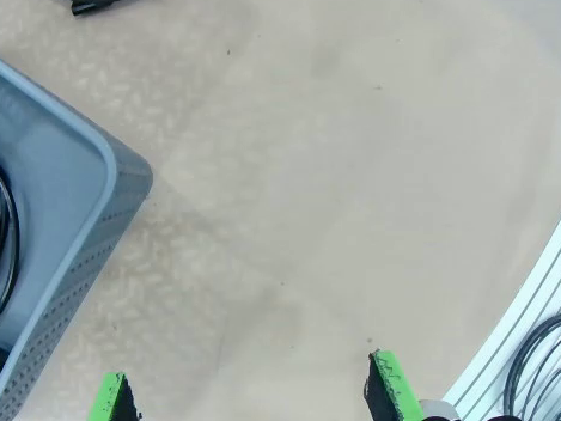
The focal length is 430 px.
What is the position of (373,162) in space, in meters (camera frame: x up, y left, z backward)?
(0.037, -0.071, -0.324)

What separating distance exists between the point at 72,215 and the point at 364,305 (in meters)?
0.239

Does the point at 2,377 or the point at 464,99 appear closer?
the point at 2,377

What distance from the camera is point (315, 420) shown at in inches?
13.31

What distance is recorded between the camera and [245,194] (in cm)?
31.9

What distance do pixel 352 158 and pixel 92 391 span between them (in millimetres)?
289

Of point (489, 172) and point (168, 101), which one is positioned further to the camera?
point (489, 172)

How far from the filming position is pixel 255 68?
31.2 centimetres

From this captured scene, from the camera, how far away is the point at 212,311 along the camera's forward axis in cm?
32.4

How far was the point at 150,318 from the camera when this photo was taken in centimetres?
32.1

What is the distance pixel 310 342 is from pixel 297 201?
0.368 feet

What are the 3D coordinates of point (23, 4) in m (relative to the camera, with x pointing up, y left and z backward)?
(0.180, 0.214, -0.293)

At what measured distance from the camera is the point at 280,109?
31.6cm

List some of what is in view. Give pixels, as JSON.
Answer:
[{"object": "grey basket", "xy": [66, 292]}]

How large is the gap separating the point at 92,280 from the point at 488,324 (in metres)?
0.334

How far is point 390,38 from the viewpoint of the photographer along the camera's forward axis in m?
0.318

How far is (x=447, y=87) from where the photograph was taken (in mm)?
324
